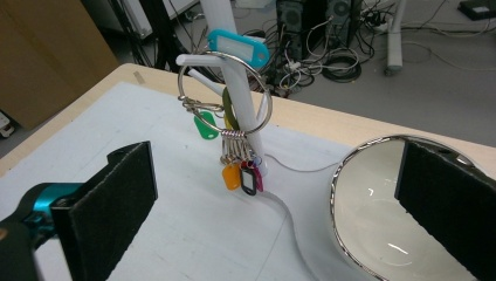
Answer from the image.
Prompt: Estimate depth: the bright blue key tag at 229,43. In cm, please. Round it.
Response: 18 centimeters

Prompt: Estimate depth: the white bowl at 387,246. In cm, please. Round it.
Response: 25 centimeters

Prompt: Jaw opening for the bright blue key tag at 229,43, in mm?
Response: 15 millimeters

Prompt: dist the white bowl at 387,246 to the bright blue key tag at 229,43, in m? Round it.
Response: 0.24 meters

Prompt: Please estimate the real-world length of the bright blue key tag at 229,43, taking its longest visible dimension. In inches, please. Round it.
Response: 2 inches

